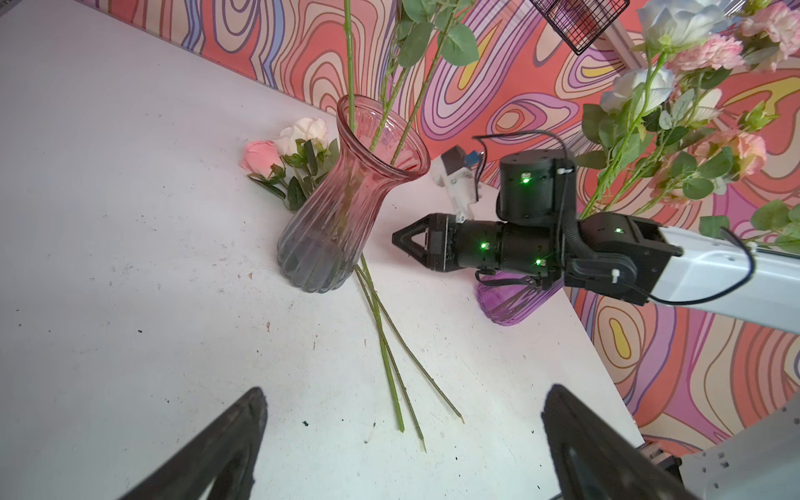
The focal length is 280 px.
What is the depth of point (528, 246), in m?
0.300
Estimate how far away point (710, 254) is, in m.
0.240
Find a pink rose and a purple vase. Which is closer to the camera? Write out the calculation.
Pink rose: at (262, 157), depth ≈ 40.0 cm
Purple vase: at (509, 303), depth ≈ 51.9 cm
Depths: 40.0 < 51.9
Closer: pink rose
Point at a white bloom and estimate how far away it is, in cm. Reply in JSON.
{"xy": [679, 23], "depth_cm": 29.9}
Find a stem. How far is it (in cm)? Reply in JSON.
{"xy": [401, 143], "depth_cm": 28.5}
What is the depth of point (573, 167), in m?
0.257
